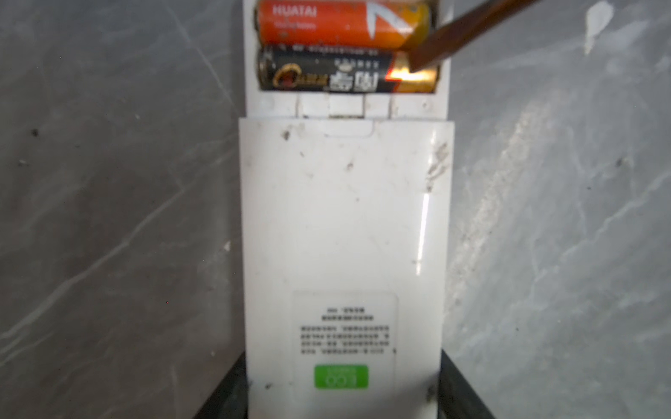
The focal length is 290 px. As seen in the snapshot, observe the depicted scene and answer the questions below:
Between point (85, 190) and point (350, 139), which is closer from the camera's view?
point (350, 139)

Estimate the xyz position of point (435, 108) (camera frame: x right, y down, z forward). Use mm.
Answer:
(26, -24, 72)

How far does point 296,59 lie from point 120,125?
0.062 meters

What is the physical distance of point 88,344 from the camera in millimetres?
104

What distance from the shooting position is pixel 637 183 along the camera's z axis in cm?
8.5

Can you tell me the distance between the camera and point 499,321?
3.70 inches

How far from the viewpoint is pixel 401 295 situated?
0.251 ft

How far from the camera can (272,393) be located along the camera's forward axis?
8.2cm

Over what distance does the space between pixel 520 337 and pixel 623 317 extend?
0.033m

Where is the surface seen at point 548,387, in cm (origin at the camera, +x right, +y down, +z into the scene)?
(7.2, 5.6, 9.6)

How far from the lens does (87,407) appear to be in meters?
0.107

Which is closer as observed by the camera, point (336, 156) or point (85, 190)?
point (336, 156)

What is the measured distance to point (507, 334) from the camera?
0.310 feet

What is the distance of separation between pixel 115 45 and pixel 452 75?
0.335ft

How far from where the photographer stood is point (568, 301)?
3.61 inches

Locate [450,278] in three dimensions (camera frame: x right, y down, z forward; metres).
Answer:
(0.038, 0.021, 0.093)

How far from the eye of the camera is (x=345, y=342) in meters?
0.079

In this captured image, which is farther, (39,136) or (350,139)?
(39,136)

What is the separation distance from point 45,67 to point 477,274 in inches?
5.85

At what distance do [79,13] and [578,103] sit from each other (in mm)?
152

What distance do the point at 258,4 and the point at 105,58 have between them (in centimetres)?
5.4
